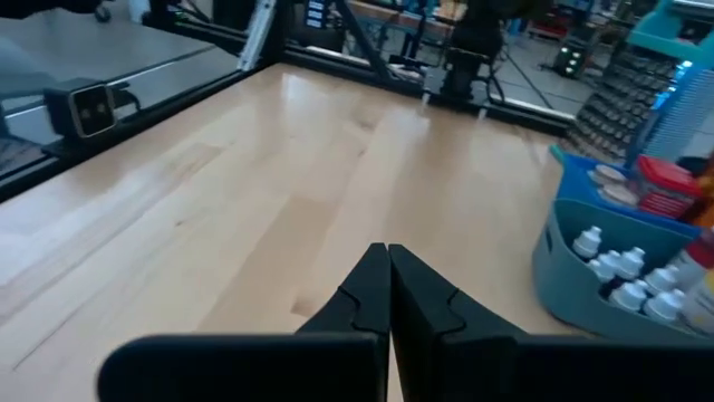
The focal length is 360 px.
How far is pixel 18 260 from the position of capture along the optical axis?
0.231 metres

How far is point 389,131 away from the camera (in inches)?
20.79

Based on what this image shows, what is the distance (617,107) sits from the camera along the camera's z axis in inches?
19.45

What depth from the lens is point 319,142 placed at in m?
0.453

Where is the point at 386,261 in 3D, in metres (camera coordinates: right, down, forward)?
(0.008, 0.016, 0.091)

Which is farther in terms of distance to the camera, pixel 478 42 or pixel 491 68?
pixel 491 68

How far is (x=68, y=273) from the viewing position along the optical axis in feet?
0.757

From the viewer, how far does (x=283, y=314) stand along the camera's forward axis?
0.237 m

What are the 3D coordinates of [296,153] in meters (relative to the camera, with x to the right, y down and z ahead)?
(-0.068, -0.052, 0.417)

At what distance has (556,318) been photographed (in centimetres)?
28.1

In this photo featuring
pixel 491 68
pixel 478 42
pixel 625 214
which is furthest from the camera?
pixel 491 68

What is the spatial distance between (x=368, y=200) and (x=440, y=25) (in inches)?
63.97

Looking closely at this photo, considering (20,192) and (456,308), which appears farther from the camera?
(20,192)

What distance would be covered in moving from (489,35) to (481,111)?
0.415 ft

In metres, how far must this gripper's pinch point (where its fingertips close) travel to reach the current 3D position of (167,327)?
0.171

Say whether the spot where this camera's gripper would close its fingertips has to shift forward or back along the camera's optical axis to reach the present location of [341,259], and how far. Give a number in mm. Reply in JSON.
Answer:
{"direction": "forward", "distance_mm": 180}

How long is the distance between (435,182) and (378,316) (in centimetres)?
37.5

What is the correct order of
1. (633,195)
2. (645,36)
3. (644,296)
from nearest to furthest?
(644,296) < (633,195) < (645,36)

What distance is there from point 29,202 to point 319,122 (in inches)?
12.65

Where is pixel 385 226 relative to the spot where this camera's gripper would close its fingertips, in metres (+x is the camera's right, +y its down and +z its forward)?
(0.017, 0.007, 0.228)

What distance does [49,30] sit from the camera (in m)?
3.002

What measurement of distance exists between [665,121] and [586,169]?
139 millimetres

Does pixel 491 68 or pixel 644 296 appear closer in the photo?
pixel 644 296

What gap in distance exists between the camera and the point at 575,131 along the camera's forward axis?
557 mm

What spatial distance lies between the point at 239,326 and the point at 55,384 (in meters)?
0.090

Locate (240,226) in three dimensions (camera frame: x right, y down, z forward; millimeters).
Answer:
(-95, 23, 298)

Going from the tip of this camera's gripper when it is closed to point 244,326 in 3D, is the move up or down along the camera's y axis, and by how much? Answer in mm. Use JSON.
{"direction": "down", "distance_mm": 61}
